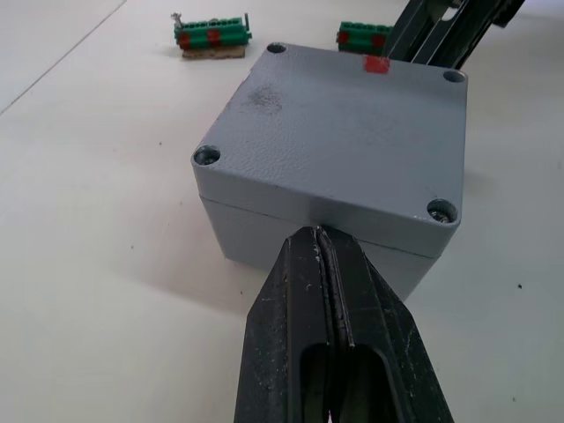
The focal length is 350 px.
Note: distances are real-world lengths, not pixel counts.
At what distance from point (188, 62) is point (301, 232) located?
180 mm

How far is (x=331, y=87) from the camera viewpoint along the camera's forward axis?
0.12 metres

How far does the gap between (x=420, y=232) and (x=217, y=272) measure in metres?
0.09

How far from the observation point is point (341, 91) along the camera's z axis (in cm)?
11.4

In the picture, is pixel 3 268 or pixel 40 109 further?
pixel 40 109

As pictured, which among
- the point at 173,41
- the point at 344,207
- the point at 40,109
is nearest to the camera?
the point at 344,207

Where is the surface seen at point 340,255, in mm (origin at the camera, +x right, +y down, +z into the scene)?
(13, 10, 80)

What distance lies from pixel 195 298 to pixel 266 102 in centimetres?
8.1

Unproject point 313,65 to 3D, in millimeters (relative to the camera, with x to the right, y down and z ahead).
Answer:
(11, -52, 123)

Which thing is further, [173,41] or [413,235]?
[173,41]

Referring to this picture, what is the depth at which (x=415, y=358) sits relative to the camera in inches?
2.28

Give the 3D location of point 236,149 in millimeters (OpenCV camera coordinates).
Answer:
(-13, -17, 98)

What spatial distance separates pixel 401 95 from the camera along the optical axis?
11.3 cm

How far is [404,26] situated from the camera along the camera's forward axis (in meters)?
0.15

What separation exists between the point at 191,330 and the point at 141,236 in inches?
1.96

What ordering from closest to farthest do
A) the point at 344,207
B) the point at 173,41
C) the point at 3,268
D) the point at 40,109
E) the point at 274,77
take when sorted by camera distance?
the point at 344,207 → the point at 274,77 → the point at 3,268 → the point at 40,109 → the point at 173,41

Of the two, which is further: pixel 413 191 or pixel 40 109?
pixel 40 109

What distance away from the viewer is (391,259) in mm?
100

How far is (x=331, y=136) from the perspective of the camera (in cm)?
10.1

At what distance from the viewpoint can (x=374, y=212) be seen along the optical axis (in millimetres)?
86

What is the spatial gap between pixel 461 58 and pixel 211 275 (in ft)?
0.44

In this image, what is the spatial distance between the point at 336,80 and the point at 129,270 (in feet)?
0.37

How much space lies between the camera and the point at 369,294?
67mm
